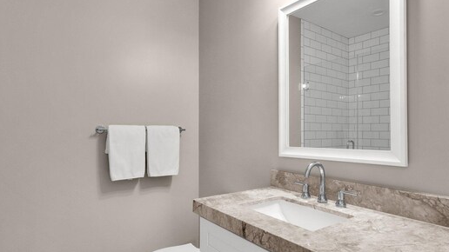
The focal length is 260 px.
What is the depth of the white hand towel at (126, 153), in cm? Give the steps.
Edge pixels: (126, 125), (126, 179)
Actual span: about 38.6 cm
Span in the image = 179 - 125 = 54 px
Distance = focal length * actual span / span in the image = 260 * 38.6 / 54 = 185.9 cm
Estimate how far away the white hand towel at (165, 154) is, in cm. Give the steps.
Edge pixels: (163, 125), (163, 176)
Actual span: about 39.4 cm
Span in the image = 176 - 125 = 51 px
Distance = focal length * actual span / span in the image = 260 * 39.4 / 51 = 200.9 cm
